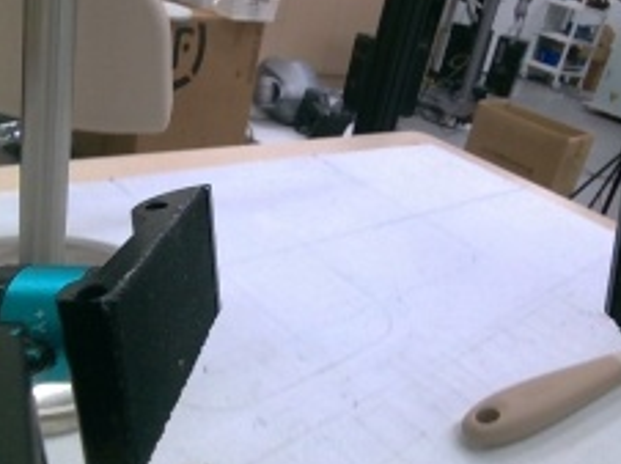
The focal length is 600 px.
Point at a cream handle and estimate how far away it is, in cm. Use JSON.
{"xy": [537, 402], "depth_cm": 28.5}
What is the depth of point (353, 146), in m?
0.672
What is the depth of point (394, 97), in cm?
149.1
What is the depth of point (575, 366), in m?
0.324
